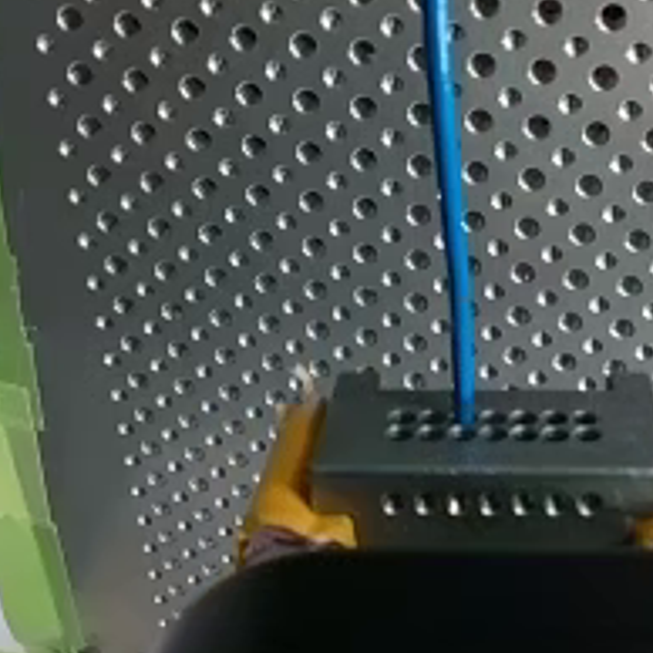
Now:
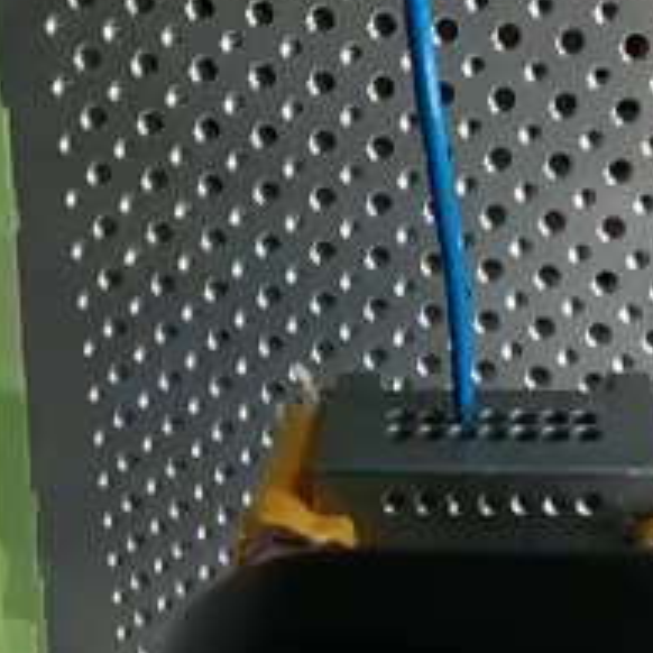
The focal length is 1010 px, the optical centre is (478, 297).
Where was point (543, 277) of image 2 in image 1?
[545, 12]
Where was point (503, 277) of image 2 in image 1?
[500, 12]
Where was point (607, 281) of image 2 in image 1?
[615, 16]
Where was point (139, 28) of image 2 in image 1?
out of view
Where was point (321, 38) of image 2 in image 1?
out of view
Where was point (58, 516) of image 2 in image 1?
[41, 281]
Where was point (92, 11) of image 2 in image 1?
out of view
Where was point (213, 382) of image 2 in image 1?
[190, 135]
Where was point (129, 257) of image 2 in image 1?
out of view
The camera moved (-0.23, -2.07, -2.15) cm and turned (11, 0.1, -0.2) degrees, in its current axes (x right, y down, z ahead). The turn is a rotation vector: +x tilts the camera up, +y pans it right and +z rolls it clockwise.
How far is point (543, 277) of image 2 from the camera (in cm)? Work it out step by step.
In image 1: (545, 12)
Lens distortion: small
Without the rotation = (545, 12) rotated by (-11, -0.1, 0.2) degrees = (542, 213)
Shift in y = 213 − 277 = -64 px
Pixels from centre = 213 − 297 = -84 px
Depth = (focal length × move down − pixels from centre × move ahead) ÷ shift = (1010 × (-2.07) − (-84) × (-2.15)) ÷ (-64) = (-2090.7 − 180.6) ÷ (-64) = -2271.3 ÷ (-64) = 35.5 cm
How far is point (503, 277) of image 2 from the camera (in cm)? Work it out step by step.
In image 1: (500, 12)
Lens distortion: small
Without the rotation = (500, 12) rotated by (-11, -0.1, 0.2) degrees = (498, 213)
Shift in y = 213 − 277 = -64 px
Pixels from centre = 213 − 297 = -84 px
Depth = (focal length × move down − pixels from centre × move ahead) ÷ shift = (1010 × (-2.07) − (-84) × (-2.15)) ÷ (-64) = (-2090.7 − 180.6) ÷ (-64) = -2271.3 ÷ (-64) = 35.5 cm
